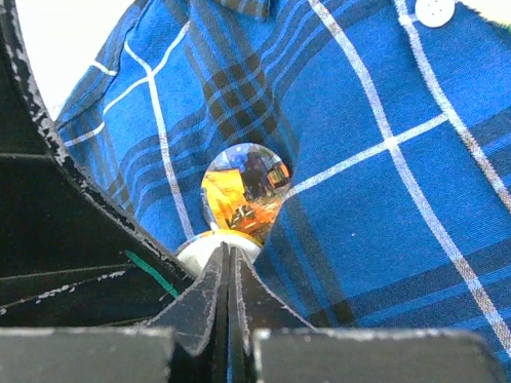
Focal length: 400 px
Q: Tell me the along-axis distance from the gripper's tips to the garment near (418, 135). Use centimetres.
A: approximately 2.1 cm
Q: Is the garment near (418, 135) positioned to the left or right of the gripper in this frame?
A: right
